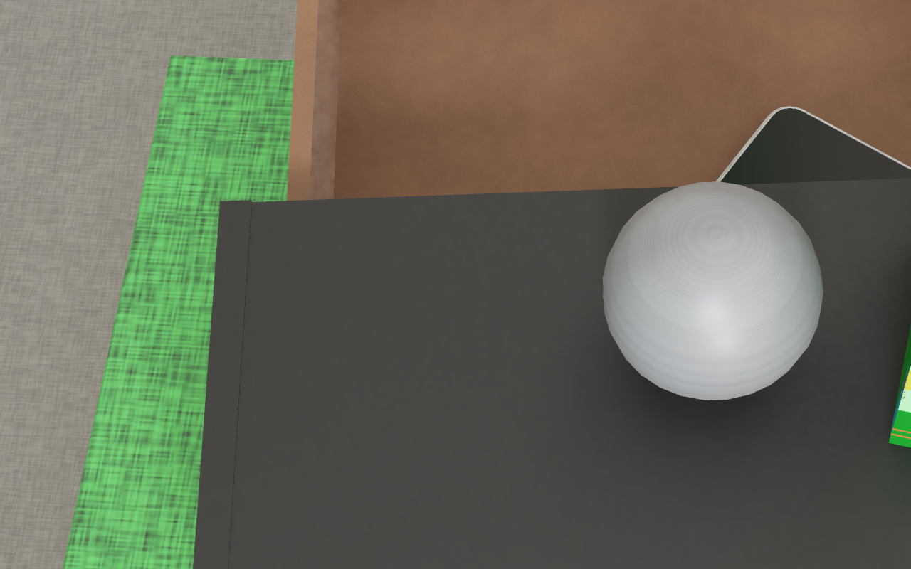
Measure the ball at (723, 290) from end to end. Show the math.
True size ≈ 6.5 cm
Edges: (603, 290), (823, 290)
Size in pixels = 823 - 603 = 220 px
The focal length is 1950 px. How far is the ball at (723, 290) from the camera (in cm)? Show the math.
Depth = focal length × true size / size in pixels = 1950 × 6.5 / 220 = 57.6 cm
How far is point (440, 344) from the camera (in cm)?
63.1
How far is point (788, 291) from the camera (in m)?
0.568
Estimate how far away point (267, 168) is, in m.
1.114
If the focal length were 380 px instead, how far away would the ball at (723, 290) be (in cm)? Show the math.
Depth = focal length × true size / size in pixels = 380 × 6.5 / 220 = 11.2 cm
